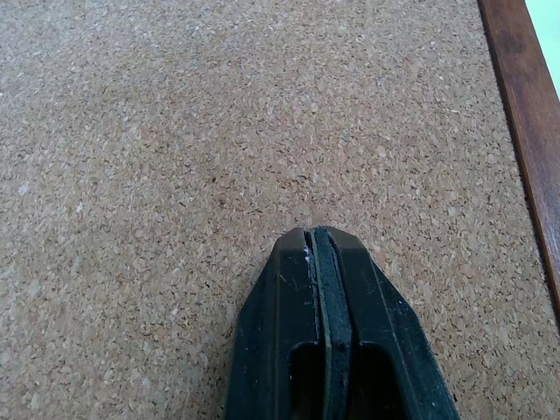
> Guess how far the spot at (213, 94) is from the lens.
About 0.138 meters
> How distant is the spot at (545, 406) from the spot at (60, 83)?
About 0.202 meters
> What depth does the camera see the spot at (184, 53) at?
About 0.150 meters
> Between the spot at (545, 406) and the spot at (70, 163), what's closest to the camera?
The spot at (545, 406)
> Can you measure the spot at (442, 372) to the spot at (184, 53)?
About 0.153 meters
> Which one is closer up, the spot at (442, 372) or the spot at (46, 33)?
The spot at (442, 372)
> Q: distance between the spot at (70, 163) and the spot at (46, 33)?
About 0.084 meters
